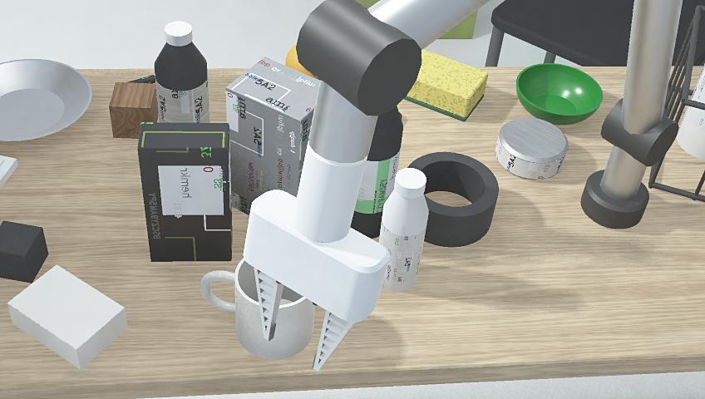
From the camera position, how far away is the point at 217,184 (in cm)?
90.5

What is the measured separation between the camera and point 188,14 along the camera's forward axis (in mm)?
2782

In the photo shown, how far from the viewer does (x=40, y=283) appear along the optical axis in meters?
0.901

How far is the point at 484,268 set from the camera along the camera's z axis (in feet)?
3.287

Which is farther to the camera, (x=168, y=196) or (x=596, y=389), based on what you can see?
(x=596, y=389)

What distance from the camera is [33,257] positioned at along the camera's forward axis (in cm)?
93.4

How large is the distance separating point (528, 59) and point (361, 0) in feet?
1.736

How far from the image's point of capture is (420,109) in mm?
1199

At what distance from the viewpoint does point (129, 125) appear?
3.616ft

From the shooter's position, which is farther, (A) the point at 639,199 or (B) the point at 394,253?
(A) the point at 639,199

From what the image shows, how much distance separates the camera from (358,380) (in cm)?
90.1

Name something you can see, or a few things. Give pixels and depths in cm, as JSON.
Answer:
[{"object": "block", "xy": [132, 108], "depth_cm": 108.5}]

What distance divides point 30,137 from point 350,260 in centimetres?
57.8

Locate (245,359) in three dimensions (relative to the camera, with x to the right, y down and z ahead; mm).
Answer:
(-104, 155, 892)

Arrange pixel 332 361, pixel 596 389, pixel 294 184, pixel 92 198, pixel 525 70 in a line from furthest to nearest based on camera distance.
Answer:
pixel 596 389, pixel 525 70, pixel 92 198, pixel 294 184, pixel 332 361

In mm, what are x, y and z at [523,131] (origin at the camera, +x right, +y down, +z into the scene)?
(209, -83, 1124)

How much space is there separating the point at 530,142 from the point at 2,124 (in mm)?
641

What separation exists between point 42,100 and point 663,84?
73.8 centimetres
